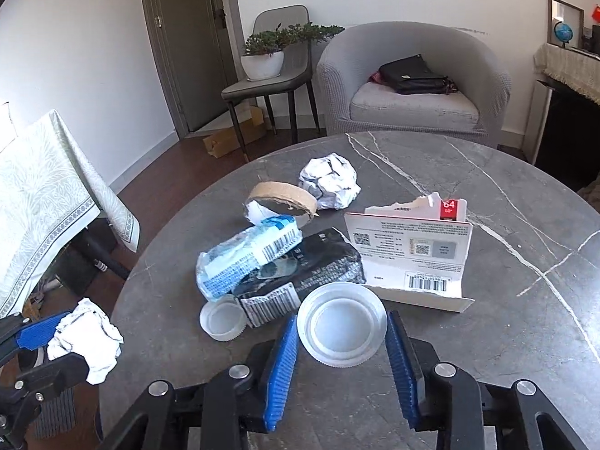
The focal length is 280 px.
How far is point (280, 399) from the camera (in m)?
0.078
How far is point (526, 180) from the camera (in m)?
0.251
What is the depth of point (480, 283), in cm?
16.9
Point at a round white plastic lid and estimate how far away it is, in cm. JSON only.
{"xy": [340, 319], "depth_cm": 12.6}
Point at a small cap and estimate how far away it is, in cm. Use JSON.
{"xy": [222, 319], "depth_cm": 16.6}
